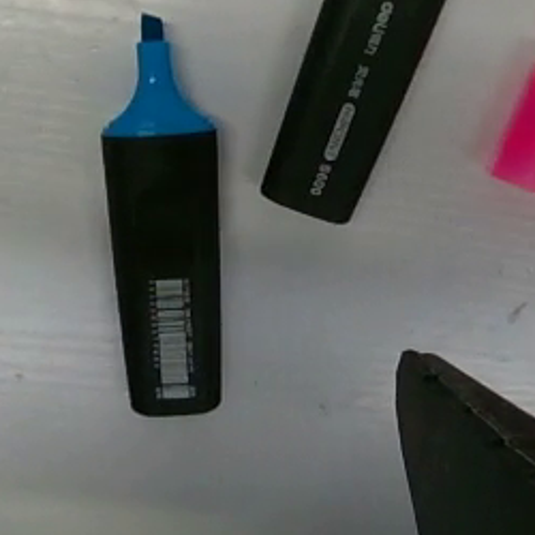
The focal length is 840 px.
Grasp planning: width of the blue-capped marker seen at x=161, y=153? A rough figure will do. Just about 1 in.
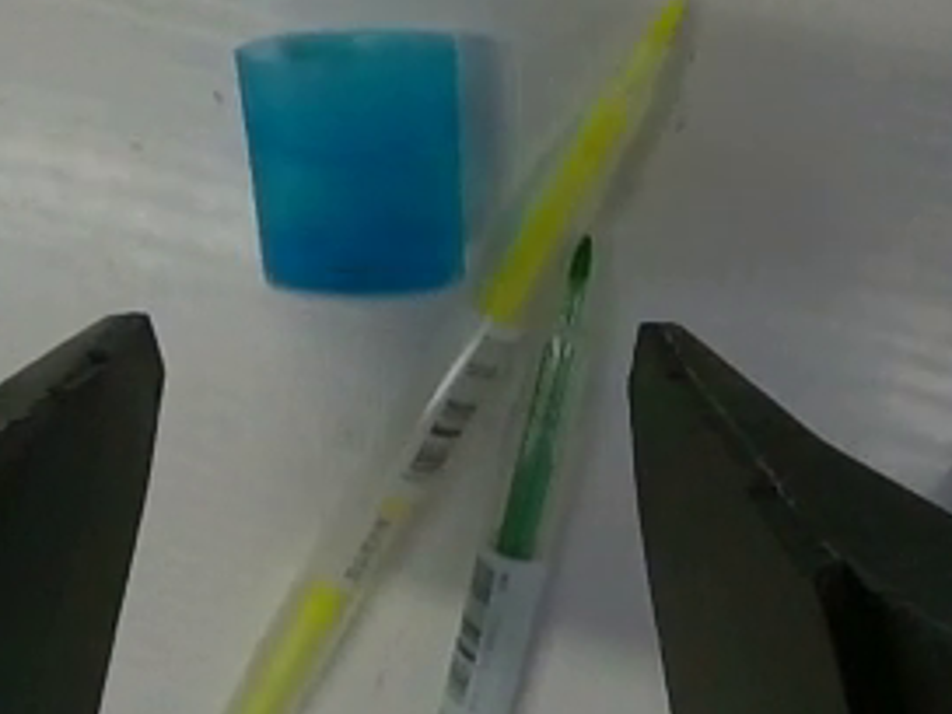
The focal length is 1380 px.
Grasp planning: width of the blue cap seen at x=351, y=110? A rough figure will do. Just about 1 in.
